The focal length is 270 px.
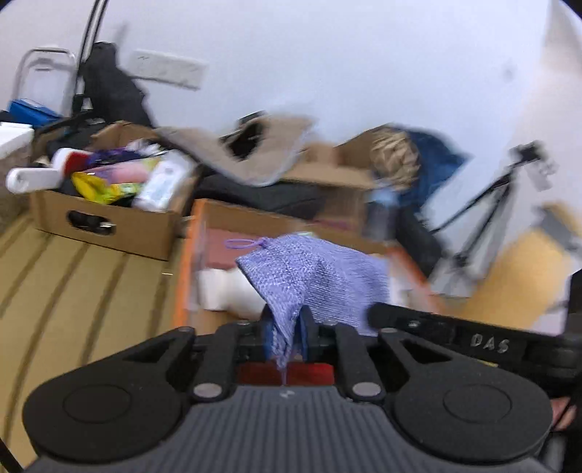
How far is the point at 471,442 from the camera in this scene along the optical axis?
3.4 centimetres

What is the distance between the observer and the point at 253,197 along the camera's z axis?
41.2 cm

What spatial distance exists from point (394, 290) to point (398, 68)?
824 mm

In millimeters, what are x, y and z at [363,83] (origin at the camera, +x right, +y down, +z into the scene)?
(254, -550, 783)

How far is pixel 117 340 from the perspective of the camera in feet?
0.686

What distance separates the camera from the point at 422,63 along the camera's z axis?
0.753m

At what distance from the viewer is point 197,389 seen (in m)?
0.060

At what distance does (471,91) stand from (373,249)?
3.266ft

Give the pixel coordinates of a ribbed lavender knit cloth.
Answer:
[317, 277]

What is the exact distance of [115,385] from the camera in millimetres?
54

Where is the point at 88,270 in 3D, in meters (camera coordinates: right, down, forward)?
(-0.235, 0.030, 0.254)

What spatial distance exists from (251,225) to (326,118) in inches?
25.23

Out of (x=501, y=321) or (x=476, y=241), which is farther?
(x=476, y=241)

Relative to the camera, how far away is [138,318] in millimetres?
240

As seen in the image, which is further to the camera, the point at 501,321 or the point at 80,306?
the point at 501,321

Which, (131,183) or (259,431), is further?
(131,183)

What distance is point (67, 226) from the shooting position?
0.262m

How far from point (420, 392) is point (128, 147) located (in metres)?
0.604
